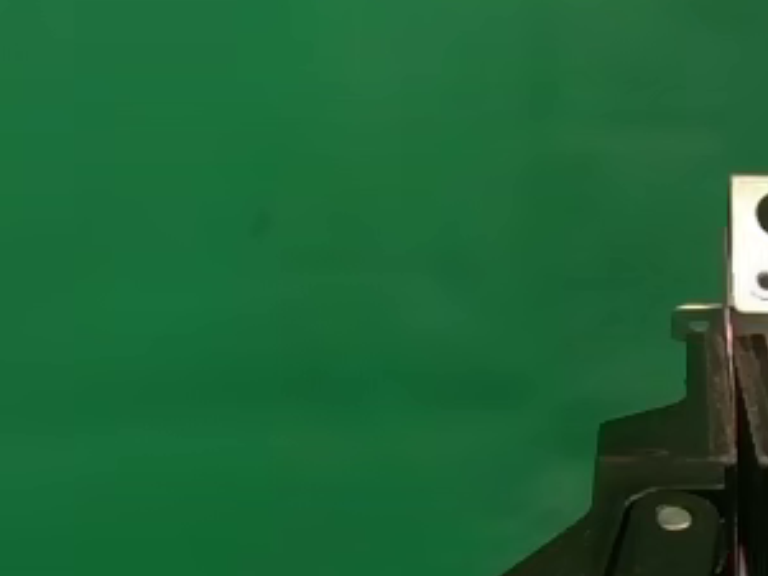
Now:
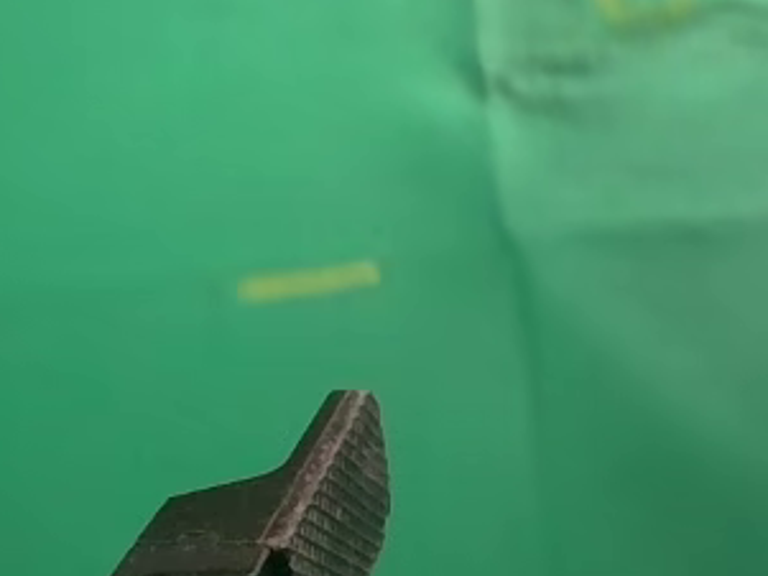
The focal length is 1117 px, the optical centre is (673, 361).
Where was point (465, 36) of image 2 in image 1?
out of view
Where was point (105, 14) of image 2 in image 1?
out of view
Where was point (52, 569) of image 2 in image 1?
out of view
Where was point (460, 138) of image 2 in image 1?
out of view
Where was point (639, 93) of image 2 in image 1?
out of view
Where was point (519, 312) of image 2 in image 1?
out of view
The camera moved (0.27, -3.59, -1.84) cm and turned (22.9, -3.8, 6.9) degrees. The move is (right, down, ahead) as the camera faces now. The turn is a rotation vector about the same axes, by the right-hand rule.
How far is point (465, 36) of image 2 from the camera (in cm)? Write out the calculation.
Same point in image 1: out of view, so can't triangulate
Estimated depth ≈ 49.0 cm
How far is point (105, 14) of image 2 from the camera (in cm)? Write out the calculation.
Same point in image 1: out of view, so can't triangulate
Estimated depth ≈ 48.4 cm
